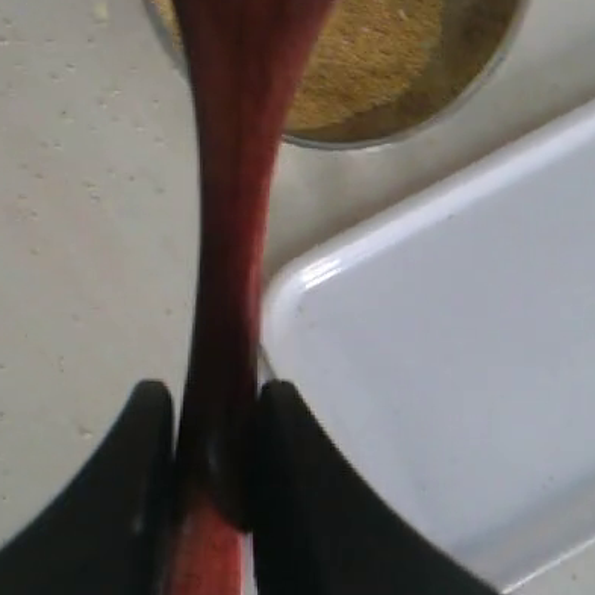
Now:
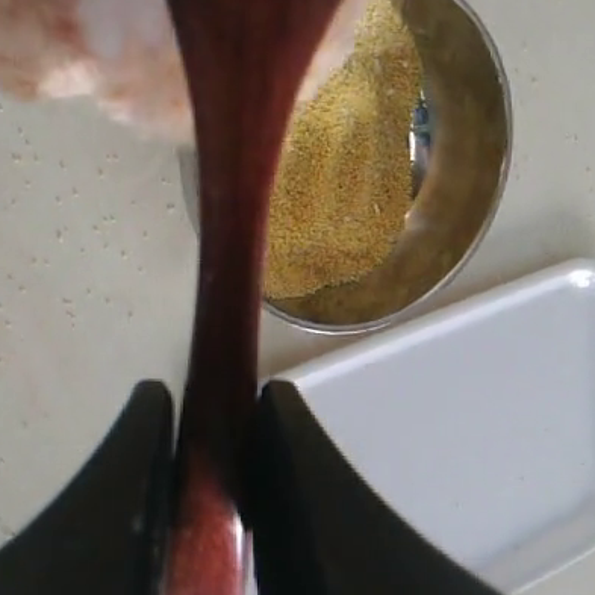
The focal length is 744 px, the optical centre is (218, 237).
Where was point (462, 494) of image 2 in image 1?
out of view
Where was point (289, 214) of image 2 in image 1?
hidden
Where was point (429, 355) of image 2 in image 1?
[527, 191]
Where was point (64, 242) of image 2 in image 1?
[72, 125]
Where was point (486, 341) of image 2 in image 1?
out of view
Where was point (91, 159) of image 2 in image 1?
[80, 31]
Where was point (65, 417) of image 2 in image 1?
[116, 307]
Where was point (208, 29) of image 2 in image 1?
moved
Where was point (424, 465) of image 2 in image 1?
[550, 322]
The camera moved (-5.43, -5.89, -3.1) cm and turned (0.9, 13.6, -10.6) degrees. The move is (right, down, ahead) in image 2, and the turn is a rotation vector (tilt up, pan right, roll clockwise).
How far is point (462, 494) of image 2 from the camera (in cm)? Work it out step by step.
In image 1: out of view, so can't triangulate
Estimated depth ≈ 42.8 cm
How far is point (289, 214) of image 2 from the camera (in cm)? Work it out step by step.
In image 1: hidden, so can't triangulate
Estimated depth ≈ 29.6 cm
